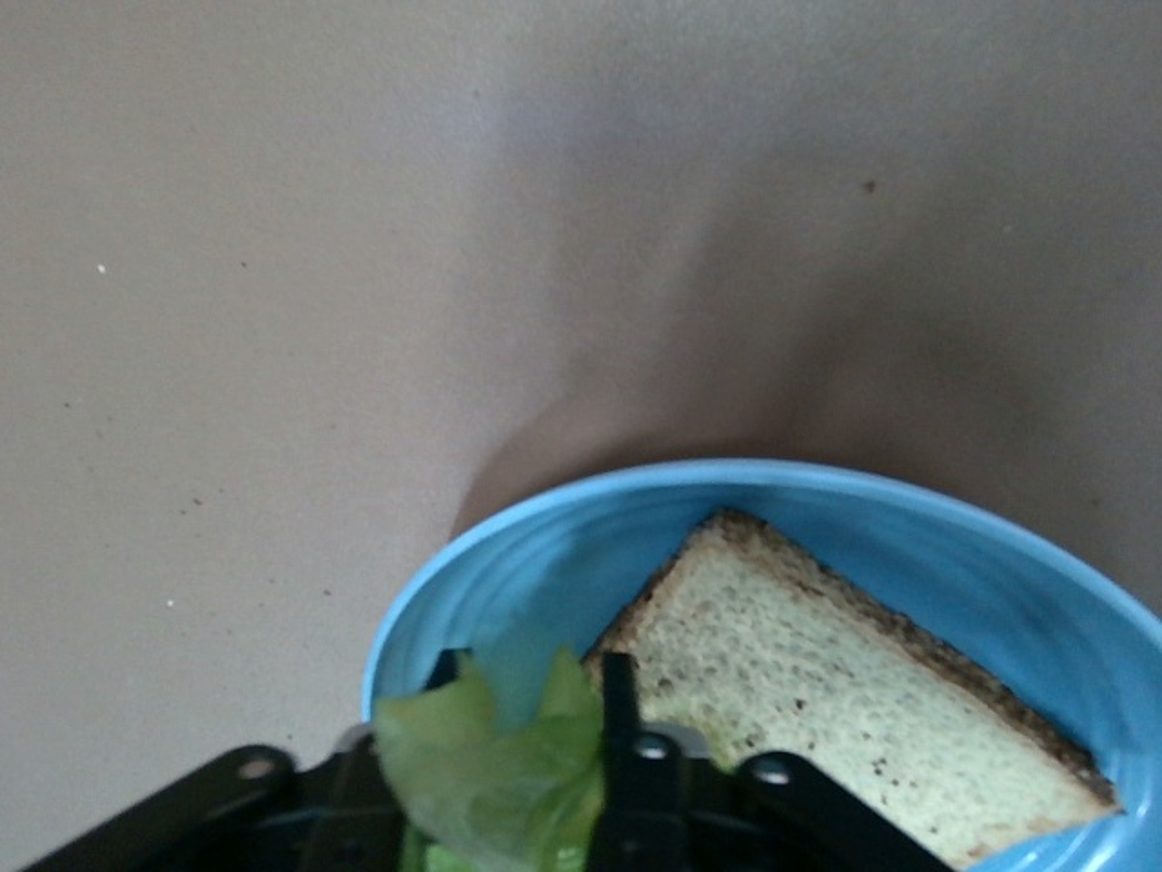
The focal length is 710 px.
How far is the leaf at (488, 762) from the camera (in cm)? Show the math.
Real size ≈ 3.6 cm
Endpoints: (380, 765), (600, 759)
Apparent size = √((600 − 380)² + (765 − 759)²) = 220 px
Depth = focal length × real size / apparent size = 710 × 3.6 / 220 = 11.6 cm
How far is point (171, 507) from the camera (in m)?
0.205
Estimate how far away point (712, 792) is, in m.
0.112
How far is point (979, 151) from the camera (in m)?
0.117
